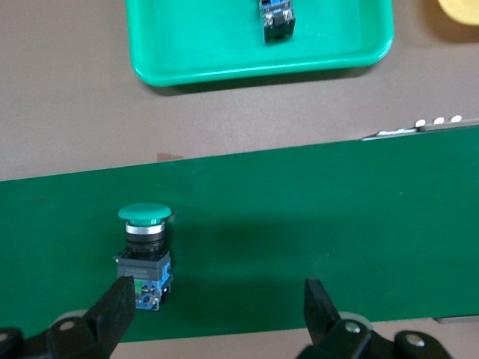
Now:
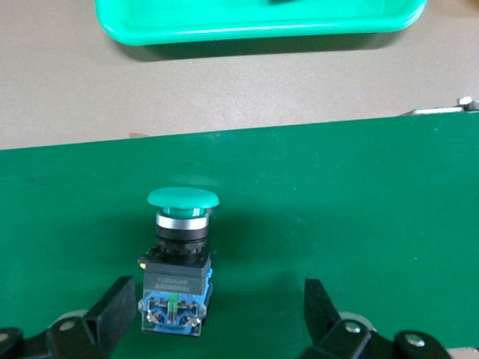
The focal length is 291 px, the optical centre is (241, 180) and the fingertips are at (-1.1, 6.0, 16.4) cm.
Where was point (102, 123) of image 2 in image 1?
[136, 146]
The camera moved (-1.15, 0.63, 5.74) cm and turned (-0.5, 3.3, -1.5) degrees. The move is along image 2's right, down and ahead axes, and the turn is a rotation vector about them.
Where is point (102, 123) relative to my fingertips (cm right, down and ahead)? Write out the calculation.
Match in image 1: (136, 146)
Lens distortion: small
Corrected for the turn = (136, 146) rotated by (0.5, -3.3, 1.5) degrees = (117, 140)
Disparity in y = 140 − 123 = 17 px
Pixels from centre = 140 − 180 = -40 px
Depth = (focal length × move down − pixels from centre × move ahead) ÷ disparity = (291 × 0.63 − (-40) × 5.74) ÷ 17 = (183.33 − (-229.6)) ÷ 17 = 412.93 ÷ 17 = 24.3 cm
Right of the camera ≈ -11.8 cm
Down from the camera ≈ -4.8 cm
Offset = (right, down, depth) − fingertips = (-11.8, -4.8, 24.3) − (-1.1, 6.0, 16.4) = (-10.7, -10.8, 7.9) cm
Would the fingertips close on that exact spot? no
